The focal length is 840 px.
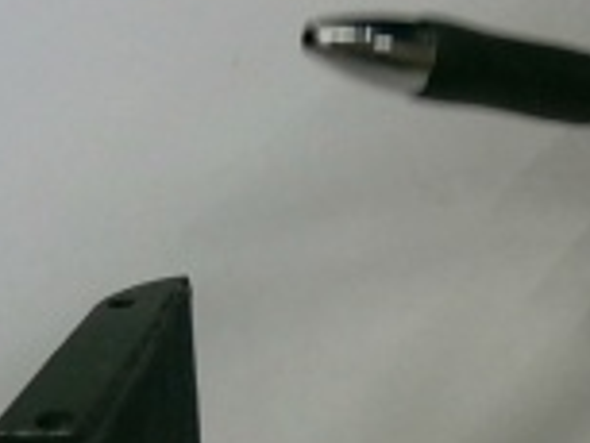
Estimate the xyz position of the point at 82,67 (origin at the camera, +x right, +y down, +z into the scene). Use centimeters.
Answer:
(-6.1, -4.4, 25.3)

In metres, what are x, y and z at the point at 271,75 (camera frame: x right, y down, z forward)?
(-0.006, -0.042, 0.249)

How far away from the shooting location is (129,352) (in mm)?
84

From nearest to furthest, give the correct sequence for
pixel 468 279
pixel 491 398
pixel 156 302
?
pixel 156 302 < pixel 491 398 < pixel 468 279

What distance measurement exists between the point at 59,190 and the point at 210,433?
0.266 ft

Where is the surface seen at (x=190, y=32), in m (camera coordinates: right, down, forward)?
(-0.031, -0.057, 0.262)

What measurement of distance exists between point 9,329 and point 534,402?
4.69 inches

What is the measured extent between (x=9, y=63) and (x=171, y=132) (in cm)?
5.7

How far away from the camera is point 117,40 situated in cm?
26.0

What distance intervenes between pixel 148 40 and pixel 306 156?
6.8 centimetres

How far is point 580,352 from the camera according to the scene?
185 millimetres

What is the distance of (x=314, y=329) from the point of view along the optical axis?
7.57 inches

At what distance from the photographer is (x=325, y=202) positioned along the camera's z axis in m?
0.217

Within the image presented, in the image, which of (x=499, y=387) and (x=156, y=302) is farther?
(x=499, y=387)

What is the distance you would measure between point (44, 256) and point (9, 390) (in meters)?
0.037

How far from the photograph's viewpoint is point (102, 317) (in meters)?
0.093

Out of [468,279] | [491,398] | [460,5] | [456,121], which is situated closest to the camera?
[491,398]

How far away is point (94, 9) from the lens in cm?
27.0

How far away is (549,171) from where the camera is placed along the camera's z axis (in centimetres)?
22.2

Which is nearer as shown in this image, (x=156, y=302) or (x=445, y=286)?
(x=156, y=302)

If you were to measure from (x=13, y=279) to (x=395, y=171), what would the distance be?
0.325ft

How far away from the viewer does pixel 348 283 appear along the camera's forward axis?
0.200 m

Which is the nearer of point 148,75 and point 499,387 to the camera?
point 499,387
